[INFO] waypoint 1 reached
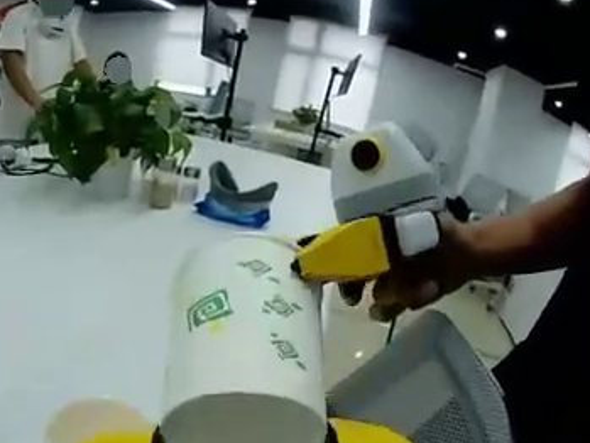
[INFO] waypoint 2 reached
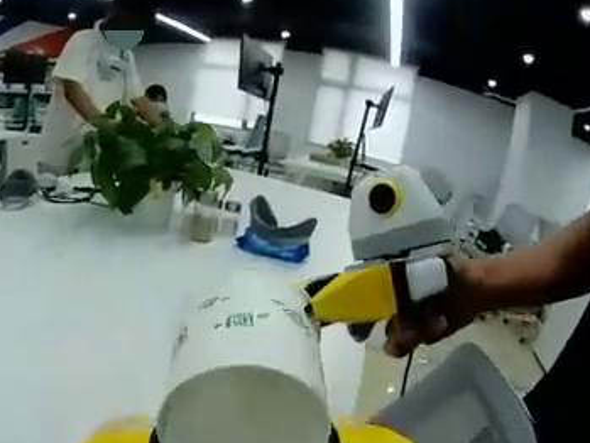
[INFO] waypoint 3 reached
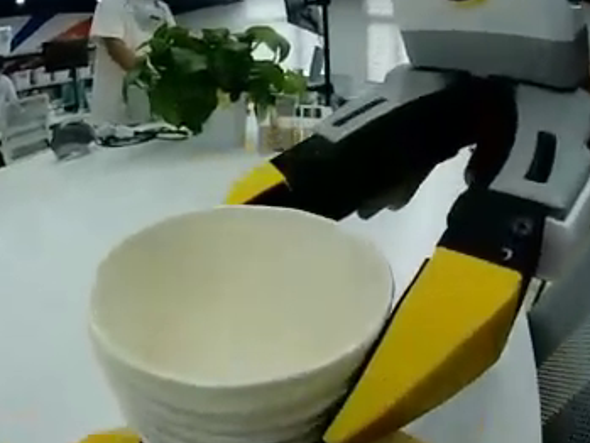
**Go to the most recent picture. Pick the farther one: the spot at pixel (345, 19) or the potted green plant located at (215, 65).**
The spot at pixel (345, 19) is farther.

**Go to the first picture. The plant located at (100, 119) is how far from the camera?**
Close to 657 mm.

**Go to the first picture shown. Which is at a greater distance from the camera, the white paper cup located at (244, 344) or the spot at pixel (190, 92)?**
The spot at pixel (190, 92) is the more distant one.

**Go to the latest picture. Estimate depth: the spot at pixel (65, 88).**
3792 mm, roughly.

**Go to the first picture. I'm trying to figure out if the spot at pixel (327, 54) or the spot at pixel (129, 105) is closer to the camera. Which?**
The spot at pixel (129, 105) is closer.

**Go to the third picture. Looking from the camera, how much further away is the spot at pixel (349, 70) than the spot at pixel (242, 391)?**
Roughly 5062 mm farther from the camera.

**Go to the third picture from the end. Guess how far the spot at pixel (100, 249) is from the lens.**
Around 561 mm.

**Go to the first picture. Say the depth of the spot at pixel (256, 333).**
109 mm, roughly.

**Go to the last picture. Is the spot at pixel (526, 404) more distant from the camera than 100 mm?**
Yes

